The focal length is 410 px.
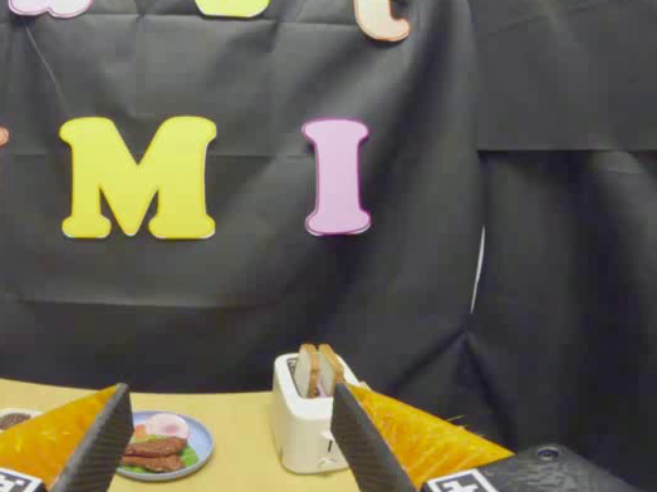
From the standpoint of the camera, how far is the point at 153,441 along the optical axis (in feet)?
1.867

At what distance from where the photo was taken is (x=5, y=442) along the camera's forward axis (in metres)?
0.074

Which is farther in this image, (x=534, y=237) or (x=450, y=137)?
(x=450, y=137)

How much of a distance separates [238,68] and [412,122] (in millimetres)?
470

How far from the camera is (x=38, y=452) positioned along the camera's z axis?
7.6 cm

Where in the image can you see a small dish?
(8, 421)

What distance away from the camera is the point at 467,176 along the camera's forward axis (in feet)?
3.297

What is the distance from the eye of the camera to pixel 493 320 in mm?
987

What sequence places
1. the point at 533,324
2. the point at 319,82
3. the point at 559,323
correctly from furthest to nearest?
the point at 319,82, the point at 533,324, the point at 559,323

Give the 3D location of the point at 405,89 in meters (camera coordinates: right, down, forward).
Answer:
(0.215, -0.453, 0.966)

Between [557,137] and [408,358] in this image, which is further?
[408,358]

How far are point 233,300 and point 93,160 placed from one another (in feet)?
1.607

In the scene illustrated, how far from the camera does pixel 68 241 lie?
76.6 centimetres

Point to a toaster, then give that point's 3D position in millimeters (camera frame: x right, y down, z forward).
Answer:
[304, 423], at (-21, 283, 512)

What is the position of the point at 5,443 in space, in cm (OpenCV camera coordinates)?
(-8.6, 7.0, 7.3)

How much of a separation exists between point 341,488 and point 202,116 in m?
0.907

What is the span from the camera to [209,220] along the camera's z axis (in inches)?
34.48

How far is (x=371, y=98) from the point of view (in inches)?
37.76

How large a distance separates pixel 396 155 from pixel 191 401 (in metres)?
0.812
